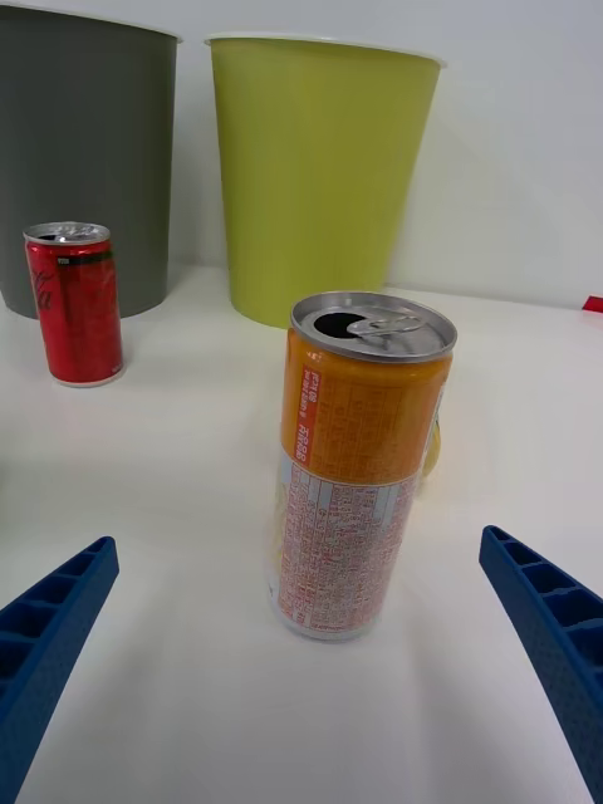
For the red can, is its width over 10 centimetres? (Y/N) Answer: N
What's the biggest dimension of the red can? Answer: roughly 11.2 centimetres
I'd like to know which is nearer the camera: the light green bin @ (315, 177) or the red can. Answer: the red can
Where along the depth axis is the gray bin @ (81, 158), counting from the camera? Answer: roughly 37.3 centimetres
